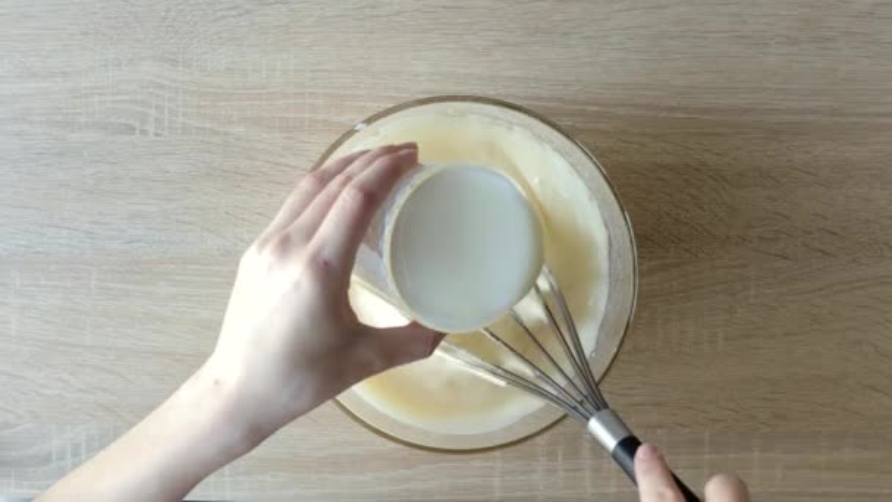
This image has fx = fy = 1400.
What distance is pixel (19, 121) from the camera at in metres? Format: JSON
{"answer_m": 1.028}

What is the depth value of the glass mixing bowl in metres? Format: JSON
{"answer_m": 0.982}

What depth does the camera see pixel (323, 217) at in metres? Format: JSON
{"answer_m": 0.899}

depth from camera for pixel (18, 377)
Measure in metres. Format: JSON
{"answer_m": 1.031}

